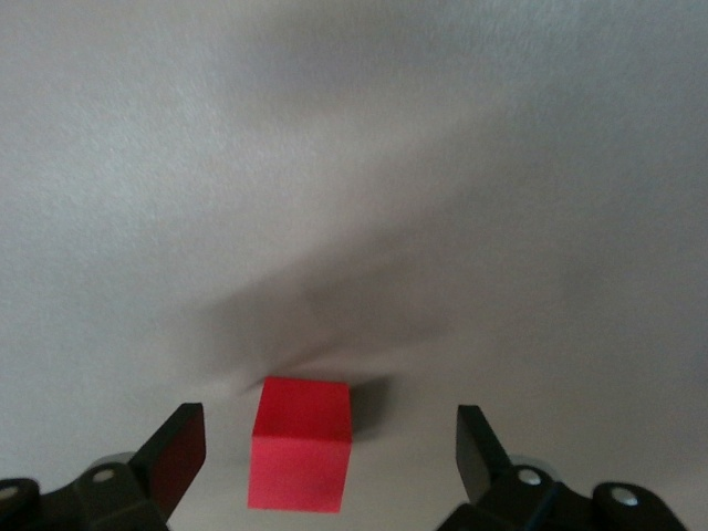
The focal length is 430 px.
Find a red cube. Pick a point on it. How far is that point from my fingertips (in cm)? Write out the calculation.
Where the fingertips would meet: at (330, 432), depth: about 16.4 cm
Red cube: at (301, 448), depth: about 14.8 cm
Forward = object depth - fingertip depth = 14.8 - 16.4 = -1.6 cm
Right of the fingertips: about -0.9 cm
Down from the fingertips: about 0.0 cm
Straight-line distance = sqrt(forward^2 + right^2 + down^2) = sqrt((-1.6)^2 + (-0.9)^2 + 0.0^2) = 1.8 cm
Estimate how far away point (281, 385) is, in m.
0.168
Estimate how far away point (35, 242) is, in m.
0.148
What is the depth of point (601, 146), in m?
0.141
